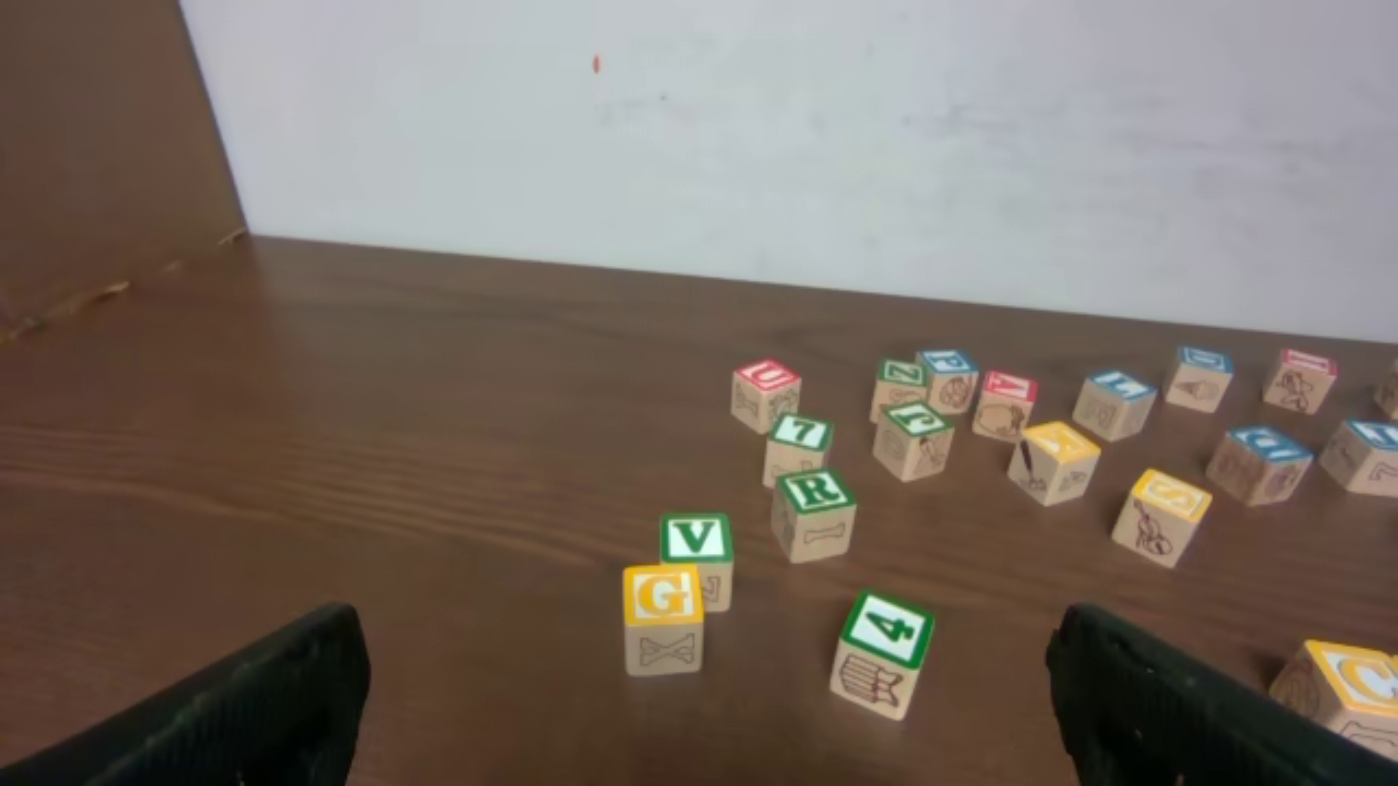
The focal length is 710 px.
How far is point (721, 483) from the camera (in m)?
0.384
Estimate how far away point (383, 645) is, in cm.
28.7
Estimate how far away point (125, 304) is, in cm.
54.2
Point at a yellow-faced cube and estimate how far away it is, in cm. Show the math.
Pixel: (1056, 457)
Edge pixels: (1017, 446), (1089, 482)
Apparent span = √((1089 − 1017)² + (482 − 446)²) = 80 px
Physical span ≈ 4.1 cm
Distance from the camera = focal length × physical span ÷ apparent span = 710 × 4.1 ÷ 80 = 36.4 cm
